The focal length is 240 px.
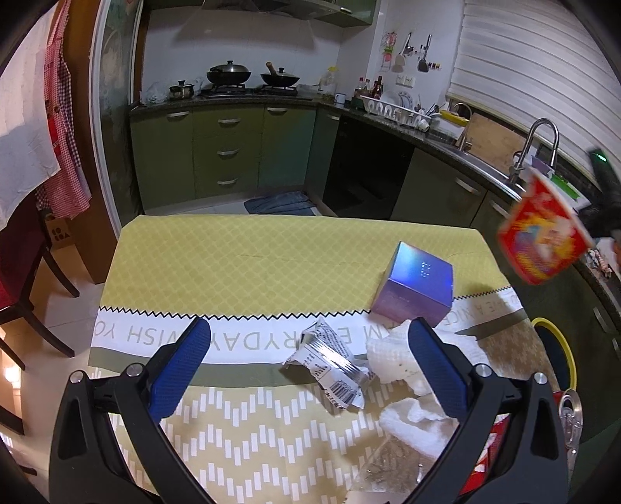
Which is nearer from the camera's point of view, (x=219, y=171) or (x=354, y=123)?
(x=354, y=123)

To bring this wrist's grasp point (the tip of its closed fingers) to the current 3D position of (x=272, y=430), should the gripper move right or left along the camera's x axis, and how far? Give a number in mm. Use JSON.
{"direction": "left", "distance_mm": 28}

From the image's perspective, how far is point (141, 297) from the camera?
0.218m

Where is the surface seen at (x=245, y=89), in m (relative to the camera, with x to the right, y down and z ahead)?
(-0.448, -1.200, 1.384)

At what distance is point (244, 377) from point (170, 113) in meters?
1.494

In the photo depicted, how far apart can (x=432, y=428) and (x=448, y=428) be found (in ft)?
0.041

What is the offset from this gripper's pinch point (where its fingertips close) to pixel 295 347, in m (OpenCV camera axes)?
(-0.011, 0.052, 0.083)

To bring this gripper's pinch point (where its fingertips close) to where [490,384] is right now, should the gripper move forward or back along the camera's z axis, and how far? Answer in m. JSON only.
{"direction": "back", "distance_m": 0.078}

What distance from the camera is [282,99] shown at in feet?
4.425

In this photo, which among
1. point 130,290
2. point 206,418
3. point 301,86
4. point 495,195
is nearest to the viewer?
point 206,418

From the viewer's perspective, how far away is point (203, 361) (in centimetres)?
18.7

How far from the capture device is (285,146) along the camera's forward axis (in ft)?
5.236

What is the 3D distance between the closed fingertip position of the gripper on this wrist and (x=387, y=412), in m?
0.086

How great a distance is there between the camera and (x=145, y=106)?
38.83 inches

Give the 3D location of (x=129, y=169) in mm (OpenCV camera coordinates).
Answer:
(-1073, -521, 1082)

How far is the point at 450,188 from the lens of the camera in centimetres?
85.7

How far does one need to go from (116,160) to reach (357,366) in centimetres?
129.2

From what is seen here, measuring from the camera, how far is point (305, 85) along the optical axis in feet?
5.881

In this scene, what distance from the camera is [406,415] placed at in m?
0.121

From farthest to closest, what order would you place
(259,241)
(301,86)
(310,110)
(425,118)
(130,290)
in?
1. (301,86)
2. (310,110)
3. (425,118)
4. (259,241)
5. (130,290)

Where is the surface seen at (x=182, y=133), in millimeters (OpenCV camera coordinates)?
(-767, -744, 1183)

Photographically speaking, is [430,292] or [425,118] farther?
[425,118]

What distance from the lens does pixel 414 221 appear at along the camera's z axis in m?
1.083

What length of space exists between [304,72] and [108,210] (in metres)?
1.935

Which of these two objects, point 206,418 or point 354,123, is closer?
point 206,418

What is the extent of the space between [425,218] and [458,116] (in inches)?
33.43

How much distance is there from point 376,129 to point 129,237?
49.10 inches
